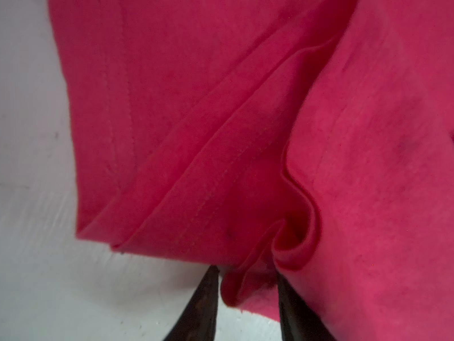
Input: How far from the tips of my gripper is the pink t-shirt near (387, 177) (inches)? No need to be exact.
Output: 3 in
